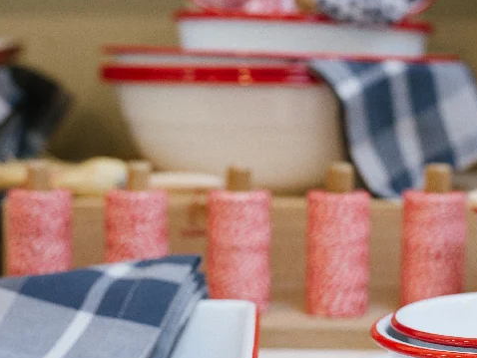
<question>How far does the smaller white bowl with red rim at x=298, y=34 extend at its longest, in meters?</question>
<answer>0.24</answer>
<question>Tell me the distance between the camera and the blue and white plaid napkin at x=409, y=118. (in meters)</question>
<answer>1.39</answer>
<question>Compute the depth of the smaller white bowl with red rim at x=298, y=34 in camera coordinates. (in meters)</question>
<answer>1.38</answer>
<question>please estimate depth for the white enamel bowl with red rim at x=231, y=113
(in meters)</question>
<answer>1.35</answer>
